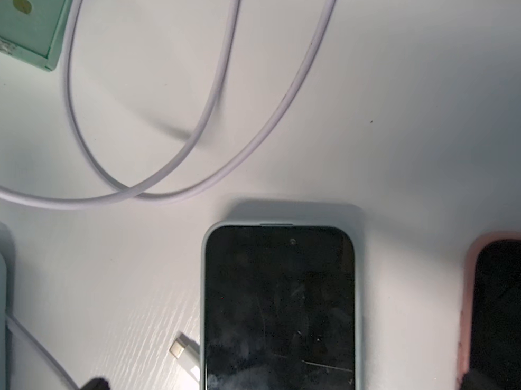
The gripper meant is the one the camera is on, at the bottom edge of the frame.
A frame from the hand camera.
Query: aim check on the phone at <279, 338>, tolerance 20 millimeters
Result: Nope
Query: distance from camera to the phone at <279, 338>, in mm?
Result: 164 millimeters
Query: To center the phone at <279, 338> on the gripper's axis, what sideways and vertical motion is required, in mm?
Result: Right: 1 millimeter, down: 44 millimeters
